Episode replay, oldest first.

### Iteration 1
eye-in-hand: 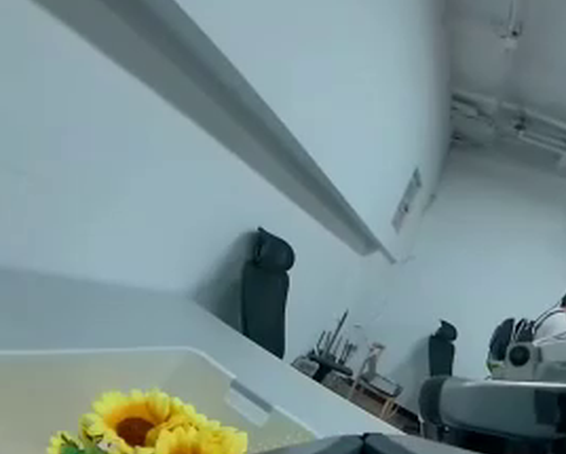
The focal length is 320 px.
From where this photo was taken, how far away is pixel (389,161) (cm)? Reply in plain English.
That's 204 cm.
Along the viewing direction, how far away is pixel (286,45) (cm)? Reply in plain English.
I'd estimate 101 cm.
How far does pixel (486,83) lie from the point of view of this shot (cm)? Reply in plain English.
226 cm.
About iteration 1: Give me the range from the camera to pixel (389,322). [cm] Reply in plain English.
Somewhere near 301 cm.
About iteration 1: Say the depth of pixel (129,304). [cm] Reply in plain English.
I'd estimate 90 cm.

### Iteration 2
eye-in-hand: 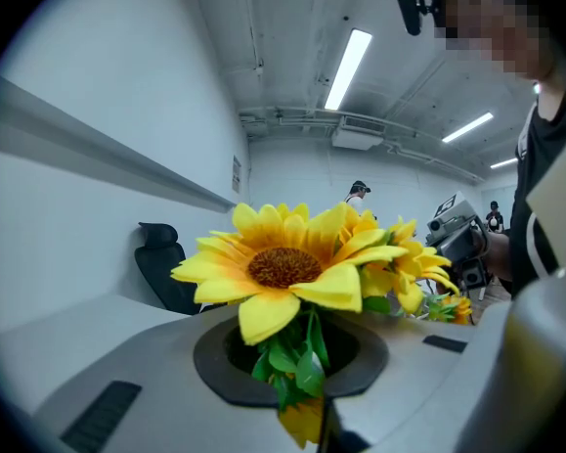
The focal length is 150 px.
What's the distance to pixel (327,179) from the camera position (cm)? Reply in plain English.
I'd estimate 290 cm.
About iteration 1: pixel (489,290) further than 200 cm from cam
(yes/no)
Yes.
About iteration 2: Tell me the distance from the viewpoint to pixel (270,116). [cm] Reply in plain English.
Approximately 225 cm.
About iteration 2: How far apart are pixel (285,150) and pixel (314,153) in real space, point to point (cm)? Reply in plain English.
62 cm or so.
